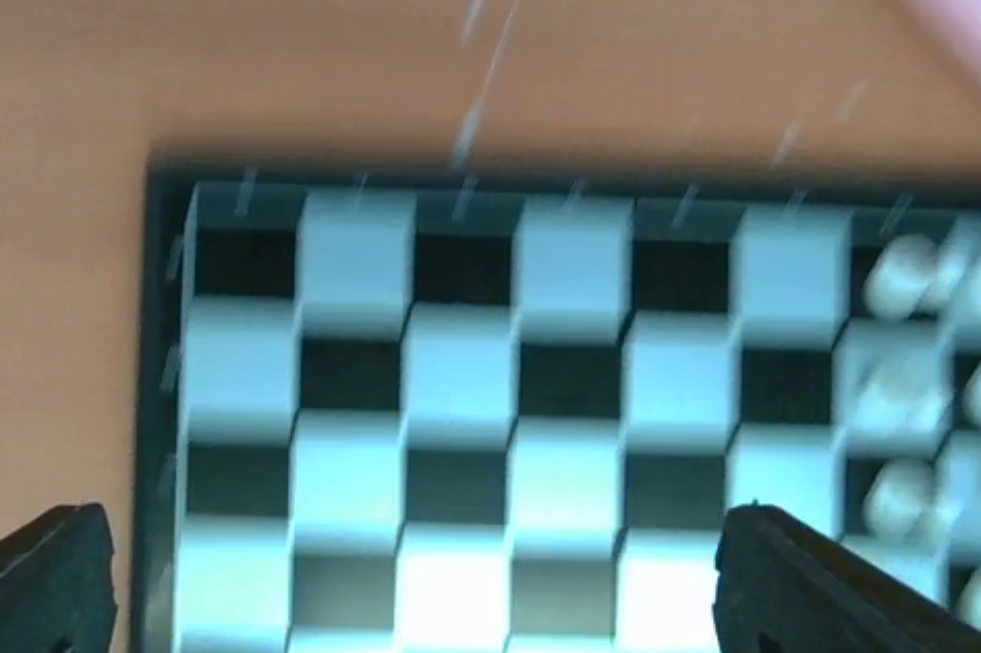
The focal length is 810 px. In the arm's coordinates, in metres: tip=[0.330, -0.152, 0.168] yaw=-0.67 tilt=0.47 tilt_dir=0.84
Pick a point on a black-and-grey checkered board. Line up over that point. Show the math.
Black-and-grey checkered board: pixel (475, 413)
Spot straight below the gripper: (402, 400)
Error right in the picture: about 0.021 m
Error up in the picture: about -0.004 m
Picture right, in the arm's axes = (cos(yaw), sin(yaw)) = (cos(-0.67), sin(-0.67)) = (0.784, -0.621)
Picture up, in the arm's axes = (-sin(yaw), cos(yaw)) = (0.621, 0.784)
Move = error right * picture right + error up * picture up = 0.021 * (0.784, -0.621) + (-0.004) * (0.621, 0.784) = (0.014, -0.016) m
Target = tip + move = (0.330, -0.152) + (0.014, -0.016) = (0.344, -0.168) m
Length of the move = sqrt(0.014^2 + (-0.016)^2) = 0.021 m
Lined up already (within 0.02 m)? 0.021 >= 0.02, so no
